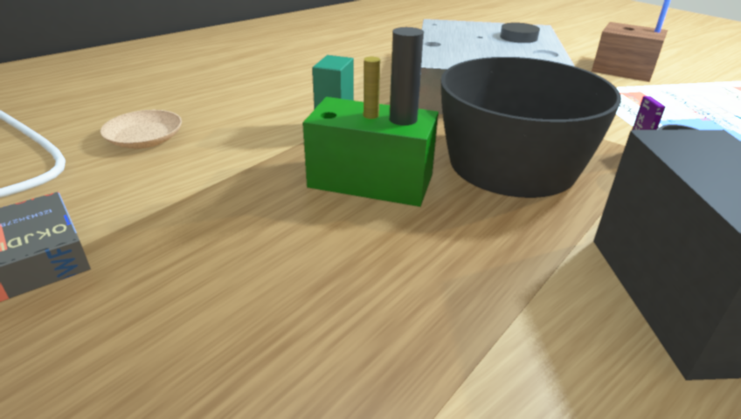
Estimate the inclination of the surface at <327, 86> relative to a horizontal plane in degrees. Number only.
90
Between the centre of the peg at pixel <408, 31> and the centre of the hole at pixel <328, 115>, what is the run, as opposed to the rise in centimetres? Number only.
5.6
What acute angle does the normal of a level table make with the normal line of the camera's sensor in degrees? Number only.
55
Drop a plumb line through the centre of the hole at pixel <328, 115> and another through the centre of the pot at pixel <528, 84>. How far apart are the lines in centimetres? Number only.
16.0
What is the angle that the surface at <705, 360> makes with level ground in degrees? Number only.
90
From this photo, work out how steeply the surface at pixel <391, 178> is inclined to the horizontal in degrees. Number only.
90
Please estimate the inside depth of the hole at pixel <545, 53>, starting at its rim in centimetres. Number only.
0.3
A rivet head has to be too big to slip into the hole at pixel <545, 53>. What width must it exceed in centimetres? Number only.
2.7
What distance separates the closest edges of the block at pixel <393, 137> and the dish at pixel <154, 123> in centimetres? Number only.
14.2
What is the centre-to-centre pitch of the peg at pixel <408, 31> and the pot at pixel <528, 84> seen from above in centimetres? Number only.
10.7
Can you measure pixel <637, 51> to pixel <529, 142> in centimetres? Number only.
35.2
